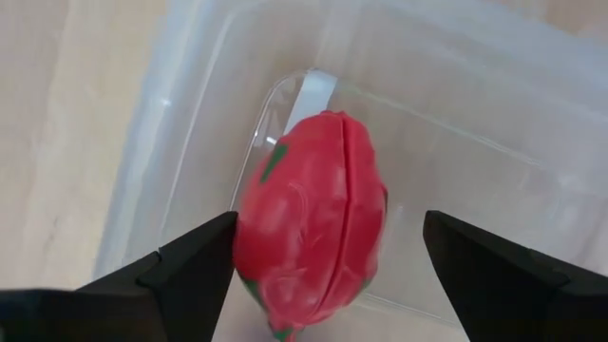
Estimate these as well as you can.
to point at the tupperware @ column 456, row 66 how must the gripper move in left right and up down
Report lengths in meters. Use a full sentence.

Getting the TCP in line with the tupperware @ column 456, row 66 takes 0.049 m to the right and 0.054 m up.

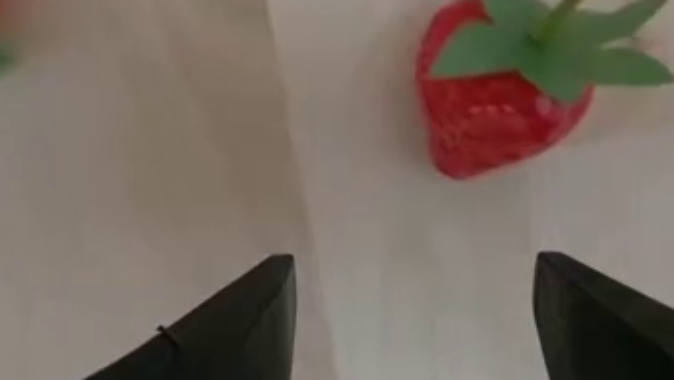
to point at the strawberry @ column 516, row 82 how must the gripper move in left right and up down
Report lengths in meters. Use a full sentence.

Getting the TCP in line with the strawberry @ column 516, row 82 takes 0.019 m to the right and 0.031 m up.

